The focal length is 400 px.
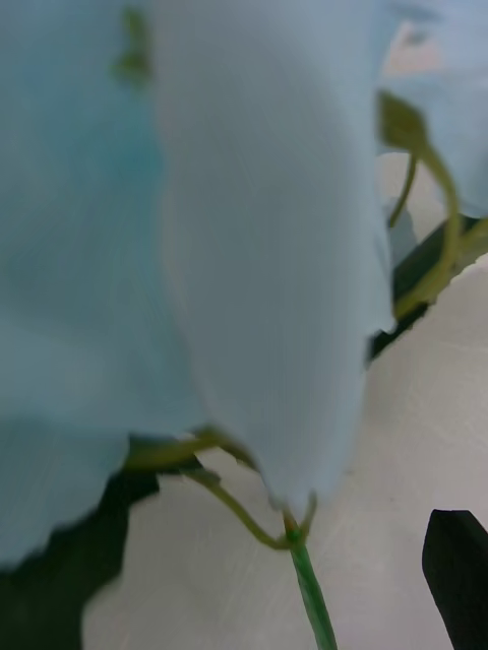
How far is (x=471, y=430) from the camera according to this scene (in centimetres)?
13.7

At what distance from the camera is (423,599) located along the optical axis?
13.6cm

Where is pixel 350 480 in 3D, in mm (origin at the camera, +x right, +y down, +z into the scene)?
(39, 54, 138)

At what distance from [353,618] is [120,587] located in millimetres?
82

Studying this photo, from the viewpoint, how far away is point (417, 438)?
0.451 ft

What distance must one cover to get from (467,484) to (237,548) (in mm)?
83

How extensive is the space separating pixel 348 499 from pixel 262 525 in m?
0.031

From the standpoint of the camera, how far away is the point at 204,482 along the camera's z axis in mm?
139

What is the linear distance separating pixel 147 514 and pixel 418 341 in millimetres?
112

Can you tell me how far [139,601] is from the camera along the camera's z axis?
13.9 centimetres

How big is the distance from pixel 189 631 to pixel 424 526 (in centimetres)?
8.9

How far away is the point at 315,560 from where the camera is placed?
0.137 meters

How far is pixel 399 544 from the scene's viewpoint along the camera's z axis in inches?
5.38

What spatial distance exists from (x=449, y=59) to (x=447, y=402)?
0.122m

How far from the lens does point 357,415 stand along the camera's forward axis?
0.454 ft

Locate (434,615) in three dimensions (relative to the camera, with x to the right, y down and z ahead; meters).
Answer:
(0.067, 0.100, 0.136)

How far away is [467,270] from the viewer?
139mm

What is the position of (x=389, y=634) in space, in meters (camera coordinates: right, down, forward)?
(0.052, 0.106, 0.136)
